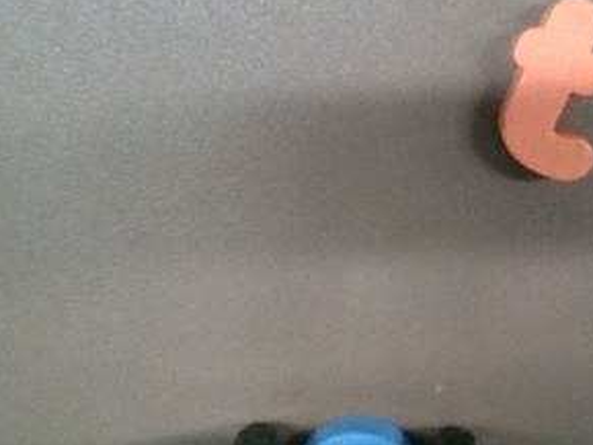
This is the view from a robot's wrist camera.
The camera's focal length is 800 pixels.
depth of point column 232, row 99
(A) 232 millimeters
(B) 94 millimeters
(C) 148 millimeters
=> (C)
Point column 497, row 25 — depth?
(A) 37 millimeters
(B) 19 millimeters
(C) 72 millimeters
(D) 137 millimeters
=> (D)
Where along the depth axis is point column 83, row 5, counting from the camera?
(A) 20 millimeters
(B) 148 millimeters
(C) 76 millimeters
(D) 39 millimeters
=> (B)
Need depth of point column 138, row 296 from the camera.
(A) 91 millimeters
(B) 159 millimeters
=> (B)
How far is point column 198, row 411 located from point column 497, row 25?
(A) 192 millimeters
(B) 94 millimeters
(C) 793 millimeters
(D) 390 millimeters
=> (B)
